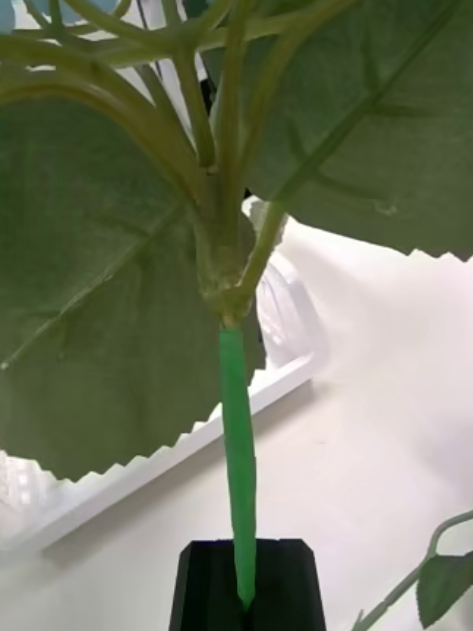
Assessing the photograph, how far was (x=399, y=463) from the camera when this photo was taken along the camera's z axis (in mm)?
475

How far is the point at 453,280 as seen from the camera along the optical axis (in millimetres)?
611

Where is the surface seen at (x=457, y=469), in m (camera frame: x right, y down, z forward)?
(0.170, 0.118, 0.452)

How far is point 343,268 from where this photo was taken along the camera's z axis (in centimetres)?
69.9

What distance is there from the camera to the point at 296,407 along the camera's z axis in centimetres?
56.0

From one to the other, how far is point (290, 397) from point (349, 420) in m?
0.07

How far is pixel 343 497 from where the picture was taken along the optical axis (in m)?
0.47

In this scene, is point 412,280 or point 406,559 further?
point 412,280

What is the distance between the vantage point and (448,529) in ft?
1.38

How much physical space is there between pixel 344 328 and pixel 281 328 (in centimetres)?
7.2

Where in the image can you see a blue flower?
(233, 432)

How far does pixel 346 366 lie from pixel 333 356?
22mm

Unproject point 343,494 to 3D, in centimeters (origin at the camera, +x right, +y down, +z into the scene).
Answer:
(8.6, 14.3, 47.3)

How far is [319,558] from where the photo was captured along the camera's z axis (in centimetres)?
43.8

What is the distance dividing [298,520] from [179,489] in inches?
4.82

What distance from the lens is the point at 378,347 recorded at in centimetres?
58.1

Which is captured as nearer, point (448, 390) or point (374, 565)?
point (374, 565)

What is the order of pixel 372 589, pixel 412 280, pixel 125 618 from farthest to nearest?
pixel 412 280 → pixel 125 618 → pixel 372 589
